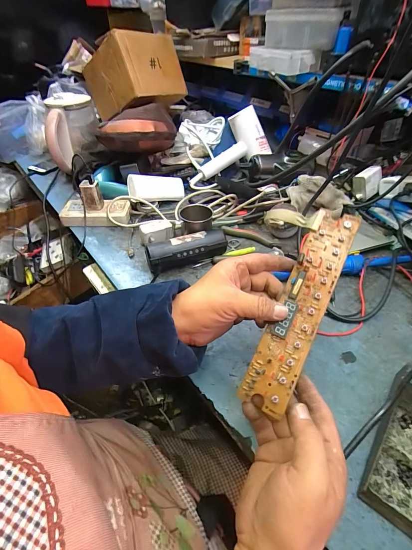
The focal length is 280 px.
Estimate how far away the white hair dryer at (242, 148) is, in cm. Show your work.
Edge pixels: (189, 184), (270, 146)
True size ≈ 22.6 cm
Size in the image = √((270 - 189)² + (184 - 146)²) = 89 px
Distance = focal length · true size / size in the image = 280 · 22.6 / 89 = 71.1 cm
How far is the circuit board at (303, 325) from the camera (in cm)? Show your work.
Edge pixels: (345, 214), (263, 412)
True size ≈ 24.3 cm
Size in the image = √((345 - 263)² + (412 - 214)²) = 214 px
Distance = focal length · true size / size in the image = 280 · 24.3 / 214 = 31.8 cm
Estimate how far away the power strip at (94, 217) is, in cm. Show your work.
Edge pixels: (59, 212), (130, 212)
True size ≈ 16.3 cm
Size in the image = 130 - 59 = 71 px
Distance = focal length · true size / size in the image = 280 · 16.3 / 71 = 64.3 cm
